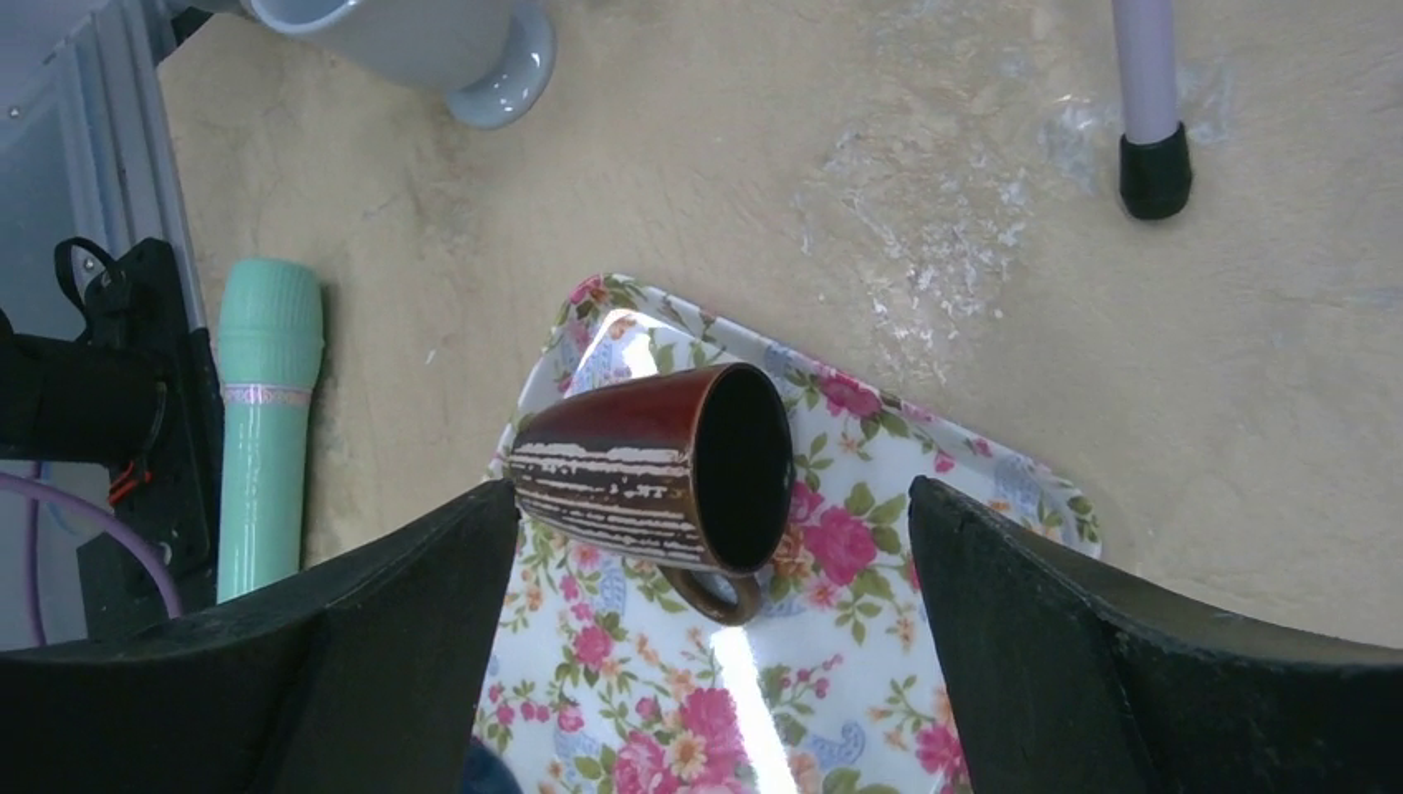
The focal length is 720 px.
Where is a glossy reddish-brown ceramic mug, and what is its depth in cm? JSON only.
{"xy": [651, 463], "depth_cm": 20.7}
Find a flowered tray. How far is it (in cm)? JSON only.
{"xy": [651, 702], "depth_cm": 27.0}
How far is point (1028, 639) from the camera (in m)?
0.092
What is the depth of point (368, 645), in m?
0.086
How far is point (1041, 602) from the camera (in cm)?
8.9
